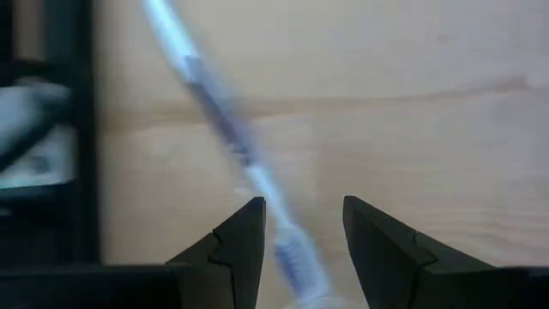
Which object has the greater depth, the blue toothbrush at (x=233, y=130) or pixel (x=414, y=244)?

blue toothbrush at (x=233, y=130)

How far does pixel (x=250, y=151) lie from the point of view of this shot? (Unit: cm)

14.2

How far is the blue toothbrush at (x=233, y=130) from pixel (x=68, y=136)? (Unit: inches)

3.6

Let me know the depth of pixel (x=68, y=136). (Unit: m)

0.151

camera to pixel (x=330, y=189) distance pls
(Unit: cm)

13.3

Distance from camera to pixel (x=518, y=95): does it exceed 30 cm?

no

